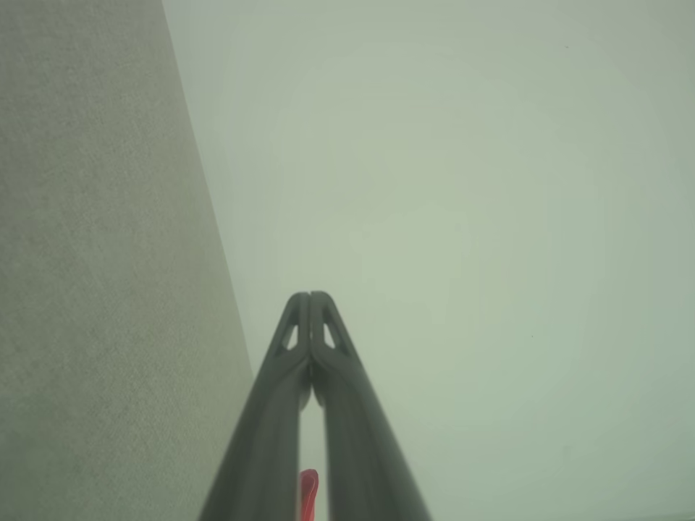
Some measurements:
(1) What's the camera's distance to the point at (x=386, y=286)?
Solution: Roughly 0.657m.
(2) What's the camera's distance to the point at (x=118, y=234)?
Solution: Roughly 0.226m.
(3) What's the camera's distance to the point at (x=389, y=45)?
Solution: Roughly 0.521m.
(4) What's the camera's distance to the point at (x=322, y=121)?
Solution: Roughly 0.572m.
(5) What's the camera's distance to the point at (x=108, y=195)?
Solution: Roughly 0.218m.
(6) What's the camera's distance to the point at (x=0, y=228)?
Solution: Roughly 0.139m.
